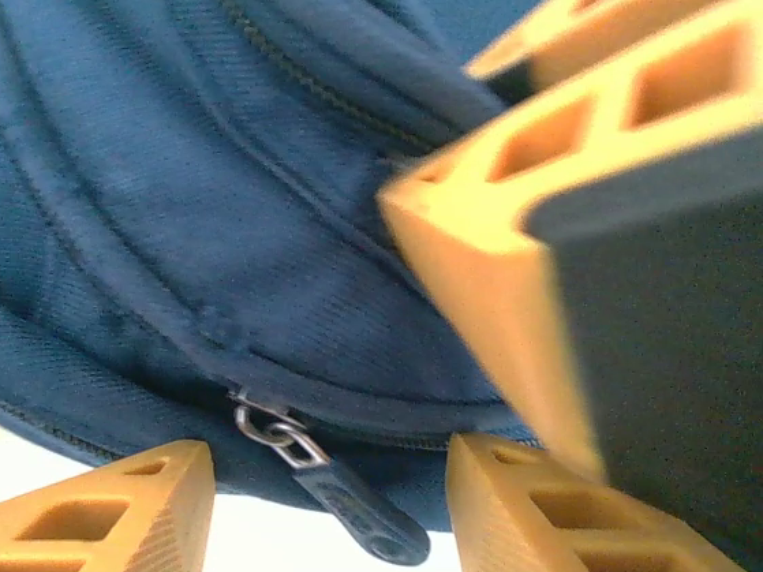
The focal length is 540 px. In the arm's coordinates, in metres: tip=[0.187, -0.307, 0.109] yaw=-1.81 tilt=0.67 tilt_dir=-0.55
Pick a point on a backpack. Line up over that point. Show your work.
Backpack: at (149, 137)
Spot straight below the gripper: (325, 463)
Offset right in the image ≈ -0.032 m
Offset up in the image ≈ 0.050 m
Image right, in the arm's axes = (cos(yaw), sin(yaw)) = (cos(-1.81), sin(-1.81)) = (-0.237, -0.972)
Image up, in the arm's axes = (-sin(yaw), cos(yaw)) = (0.972, -0.237)
Move = offset right * image right + offset up * image up = -0.032 * (-0.237, -0.972) + 0.050 * (0.972, -0.237) = (0.056, 0.019) m
Target = tip + move = (0.187, -0.307) + (0.056, 0.019) = (0.243, -0.288) m
Length of the move = sqrt(0.056^2 + 0.019^2) = 0.059 m
Lined up before the move (within 0.02 m)? 0.059 >= 0.02, so no
